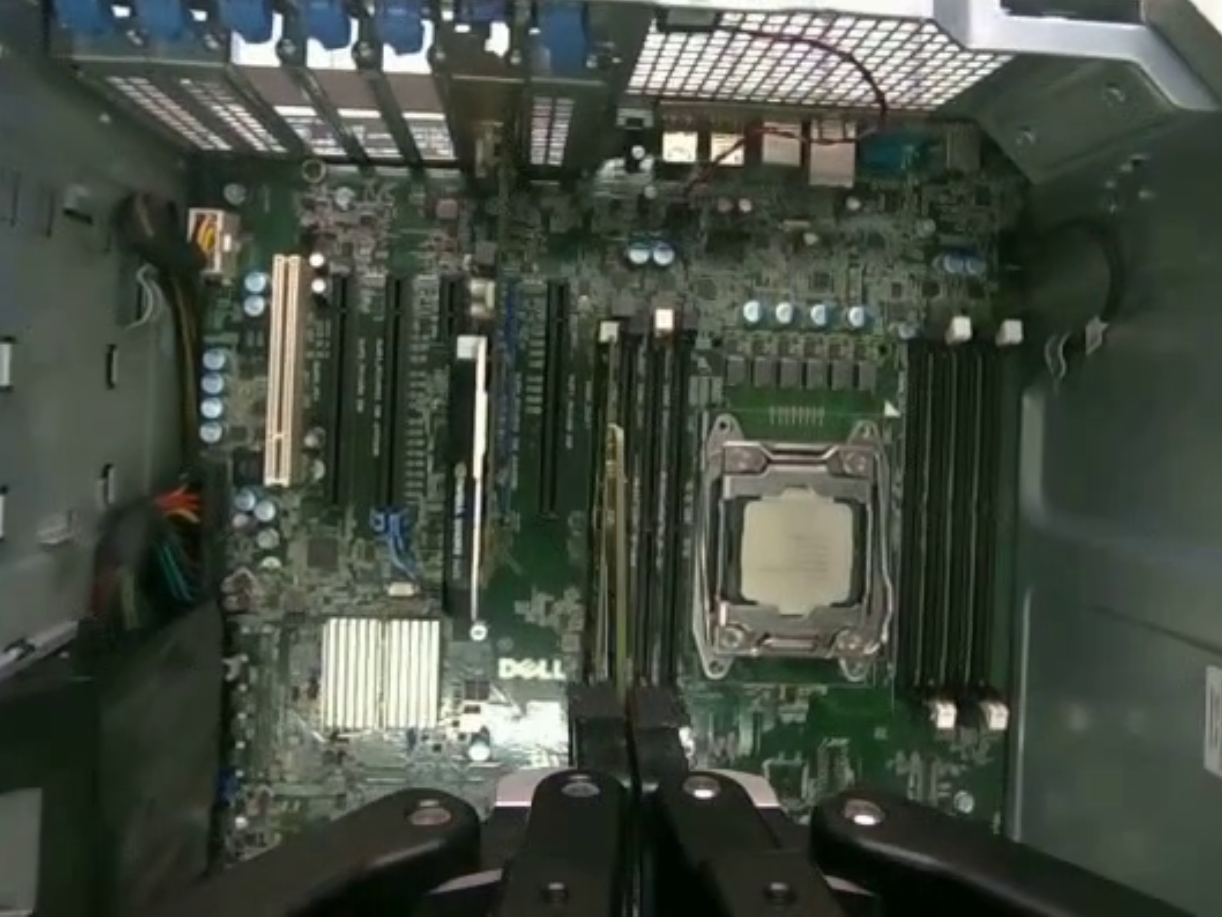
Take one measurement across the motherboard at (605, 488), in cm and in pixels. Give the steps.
True size ≈ 29.9 cm
Edges: (230, 505), (1001, 472)
Apparent size = √((1001 − 230)² + (505 − 472)²) = 772 px
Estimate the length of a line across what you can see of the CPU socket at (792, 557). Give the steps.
True size ≈ 8.3 cm
Edges: (792, 444), (792, 657)
Apparent size = 657 − 444 = 213 px
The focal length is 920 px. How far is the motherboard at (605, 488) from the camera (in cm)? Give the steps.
Depth = focal length × true size / apparent size = 920 × 29.9 / 772 = 35.6 cm
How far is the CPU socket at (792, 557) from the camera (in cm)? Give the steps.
Depth = focal length × true size / apparent size = 920 × 8.3 / 213 = 35.8 cm
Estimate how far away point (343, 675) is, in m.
0.343
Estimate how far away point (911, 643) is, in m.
0.360
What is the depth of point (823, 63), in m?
0.281
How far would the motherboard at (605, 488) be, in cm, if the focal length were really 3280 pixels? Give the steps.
Depth = focal length × true size / apparent size = 3280 × 29.9 / 772 = 127.0 cm
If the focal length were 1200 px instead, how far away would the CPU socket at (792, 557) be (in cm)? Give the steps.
Depth = focal length × true size / apparent size = 1200 × 8.3 / 213 = 46.8 cm
